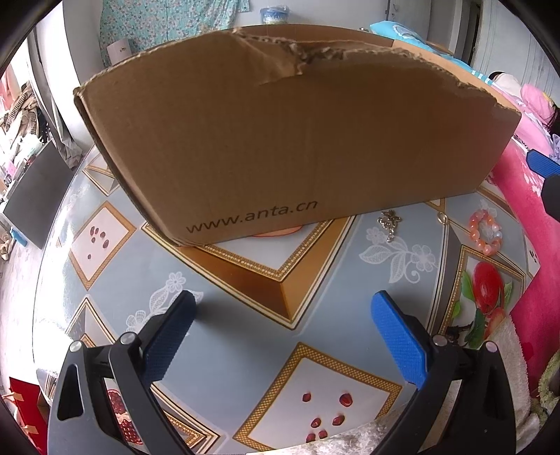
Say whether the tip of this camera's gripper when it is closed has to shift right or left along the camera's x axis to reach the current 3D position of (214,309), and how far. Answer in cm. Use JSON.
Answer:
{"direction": "left", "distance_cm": 3.7}

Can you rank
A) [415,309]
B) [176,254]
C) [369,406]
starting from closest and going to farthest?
[369,406] < [415,309] < [176,254]

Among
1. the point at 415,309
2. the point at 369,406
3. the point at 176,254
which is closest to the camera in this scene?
the point at 369,406

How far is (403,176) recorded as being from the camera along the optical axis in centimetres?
11.6

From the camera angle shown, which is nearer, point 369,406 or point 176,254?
point 369,406

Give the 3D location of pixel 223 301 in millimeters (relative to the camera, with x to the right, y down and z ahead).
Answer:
(-32, 37, 115)

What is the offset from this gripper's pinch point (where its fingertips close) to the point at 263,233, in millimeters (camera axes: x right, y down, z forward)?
(-11, -36, 8)

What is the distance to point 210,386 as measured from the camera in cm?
8.9

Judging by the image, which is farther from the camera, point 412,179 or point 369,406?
point 412,179

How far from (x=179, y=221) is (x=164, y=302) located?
5.2cm

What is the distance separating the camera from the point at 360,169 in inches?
4.12

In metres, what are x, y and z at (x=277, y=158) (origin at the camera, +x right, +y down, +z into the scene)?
(-0.001, -0.033, 0.088)

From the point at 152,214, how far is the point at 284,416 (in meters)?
0.125

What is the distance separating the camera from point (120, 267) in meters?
0.125

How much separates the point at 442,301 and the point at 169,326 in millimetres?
158

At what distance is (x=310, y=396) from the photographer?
8.6 cm

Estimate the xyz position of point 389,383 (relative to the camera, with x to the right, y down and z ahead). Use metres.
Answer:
(0.060, 0.080, 0.086)

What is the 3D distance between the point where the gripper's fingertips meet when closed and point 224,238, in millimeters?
48

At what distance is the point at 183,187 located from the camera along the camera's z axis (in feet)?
0.292

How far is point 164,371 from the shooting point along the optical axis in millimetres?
66

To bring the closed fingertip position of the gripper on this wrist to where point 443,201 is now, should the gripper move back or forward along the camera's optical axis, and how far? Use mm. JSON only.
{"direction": "forward", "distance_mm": 23}

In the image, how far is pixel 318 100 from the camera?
0.218 ft

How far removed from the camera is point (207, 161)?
81 millimetres

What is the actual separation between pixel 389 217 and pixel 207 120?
0.442ft

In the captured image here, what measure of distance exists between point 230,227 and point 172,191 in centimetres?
4.3

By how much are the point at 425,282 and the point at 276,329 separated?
0.100 meters

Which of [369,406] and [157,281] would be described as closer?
[369,406]
